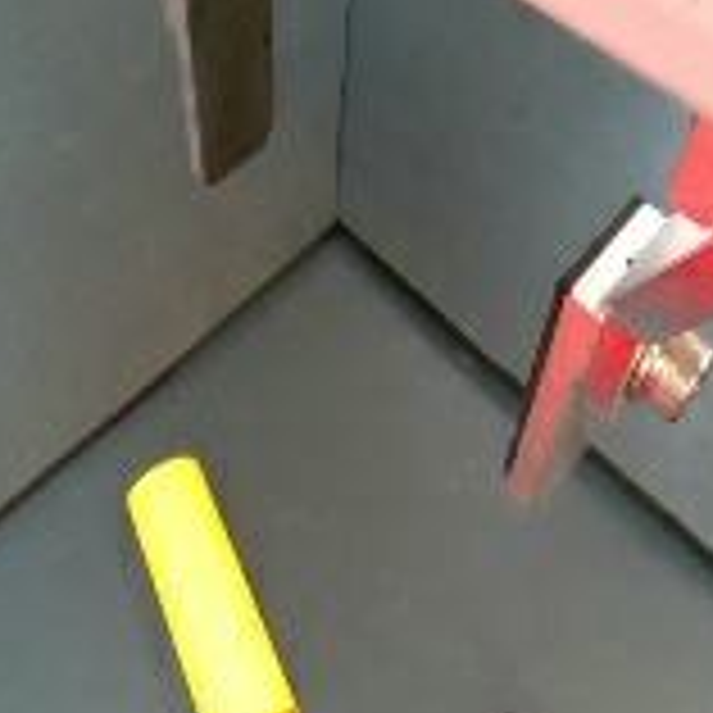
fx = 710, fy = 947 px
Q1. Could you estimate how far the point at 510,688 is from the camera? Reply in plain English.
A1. It's 11.3 inches away.

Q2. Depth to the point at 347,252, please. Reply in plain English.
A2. 16.3 inches.

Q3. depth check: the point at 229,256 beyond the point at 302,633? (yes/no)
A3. yes

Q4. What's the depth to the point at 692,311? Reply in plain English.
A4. 3.9 inches, roughly.

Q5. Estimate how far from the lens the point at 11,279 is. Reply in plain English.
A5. 12.3 inches from the camera.

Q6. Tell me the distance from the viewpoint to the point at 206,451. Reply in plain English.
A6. It's about 13.4 inches away.

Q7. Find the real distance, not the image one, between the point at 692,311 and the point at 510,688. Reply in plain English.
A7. That's roughly 8.5 inches.

